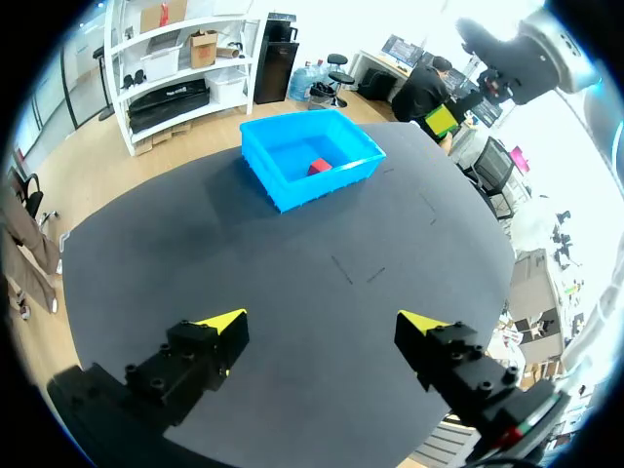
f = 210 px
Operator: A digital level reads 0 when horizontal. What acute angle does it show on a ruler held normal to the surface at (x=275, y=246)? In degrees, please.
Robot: Approximately 90°
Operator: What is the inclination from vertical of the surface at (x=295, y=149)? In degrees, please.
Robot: Approximately 86°
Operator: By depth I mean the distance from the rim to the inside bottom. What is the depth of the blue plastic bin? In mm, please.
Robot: Approximately 67 mm
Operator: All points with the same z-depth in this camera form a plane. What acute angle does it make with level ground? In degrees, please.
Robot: Approximately 31°
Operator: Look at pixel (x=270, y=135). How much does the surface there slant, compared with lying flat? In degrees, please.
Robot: Approximately 85°
